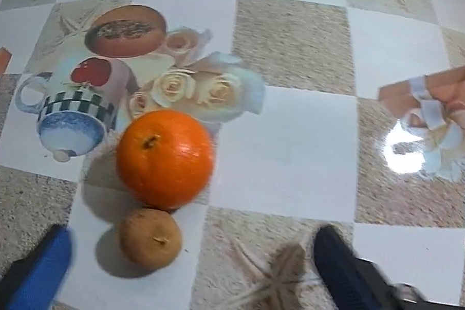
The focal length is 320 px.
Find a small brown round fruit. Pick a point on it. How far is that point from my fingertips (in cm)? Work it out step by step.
Where the fingertips would meet: pixel (192, 228), depth: about 12.9 cm
Small brown round fruit: pixel (149, 234), depth: about 11.4 cm
Ahead = object depth - fingertip depth = 11.4 - 12.9 = -1.5 cm
Right of the fingertips: about -1.6 cm
Down from the fingertips: about -0.2 cm
Distance = sqrt(ahead^2 + right^2 + down^2) = sqrt((-1.5)^2 + (-1.6)^2 + (-0.2)^2) = 2.2 cm
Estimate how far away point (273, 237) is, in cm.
12.7
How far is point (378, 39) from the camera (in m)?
0.147
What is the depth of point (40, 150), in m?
0.162
